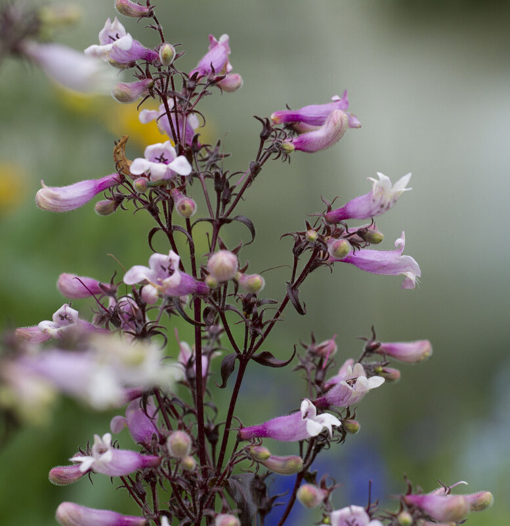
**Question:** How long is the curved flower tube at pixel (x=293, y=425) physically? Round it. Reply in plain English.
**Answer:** Lengthwise, the curved flower tube at pixel (x=293, y=425) comes in at around 1 inch.

